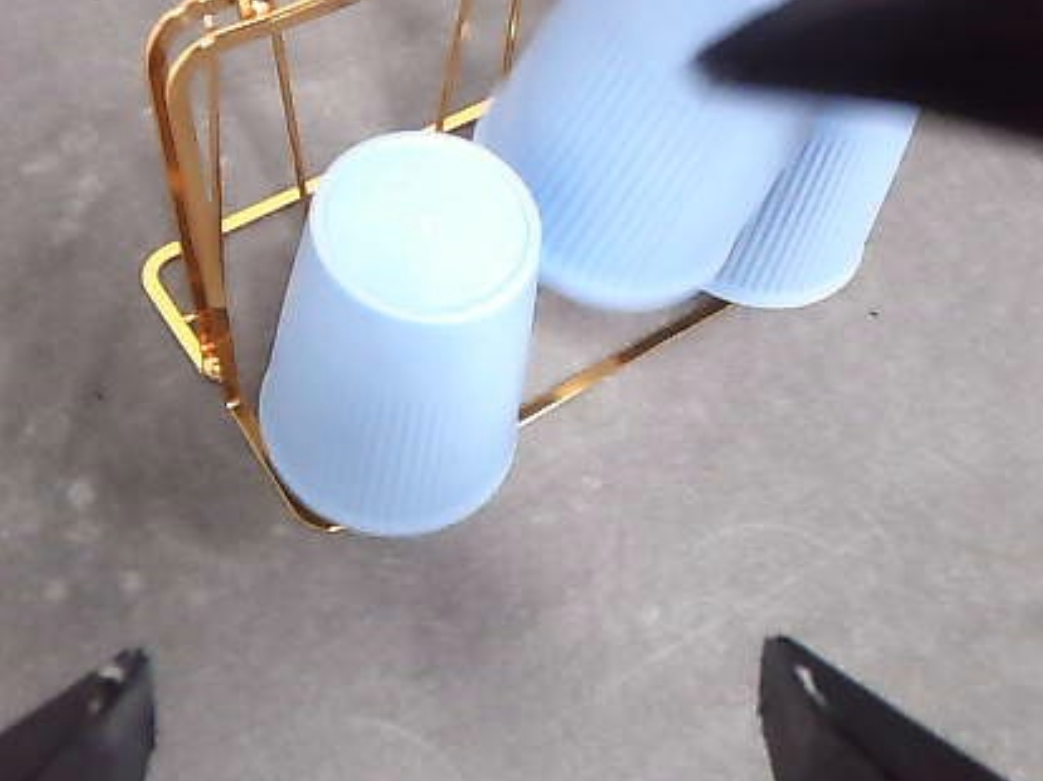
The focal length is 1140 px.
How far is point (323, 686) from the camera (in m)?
0.376
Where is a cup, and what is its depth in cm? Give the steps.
Pixel: (394, 384)
Edges: (283, 309), (527, 358)
Apparent size = sqrt((527 - 283)**2 + (358 - 309)**2) = 249 px
Physical size ~ 5.6 cm
Distance from the camera = focal length * physical size / apparent size = 1140 * 5.6 / 249 = 25.6 cm
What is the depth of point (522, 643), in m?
0.390
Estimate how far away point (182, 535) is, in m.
0.392
